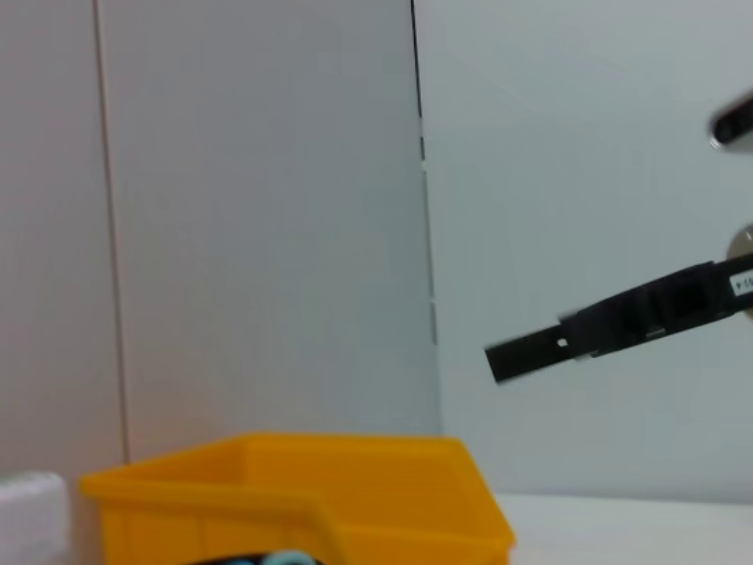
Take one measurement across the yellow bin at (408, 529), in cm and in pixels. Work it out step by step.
Real span ≈ 24.0 cm
Edges: (103, 530), (513, 541)
Span in pixels = √((513 - 103)² + (541 - 530)²) = 410 px
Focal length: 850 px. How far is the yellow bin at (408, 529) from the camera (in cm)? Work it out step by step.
Depth = focal length · real span / span in pixels = 850 · 24.0 / 410 = 49.8 cm
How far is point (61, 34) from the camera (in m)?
0.52
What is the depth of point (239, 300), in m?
0.65
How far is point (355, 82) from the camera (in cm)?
80.0
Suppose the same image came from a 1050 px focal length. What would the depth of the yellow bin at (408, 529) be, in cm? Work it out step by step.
Depth = focal length · real span / span in pixels = 1050 · 24.0 / 410 = 61.5 cm
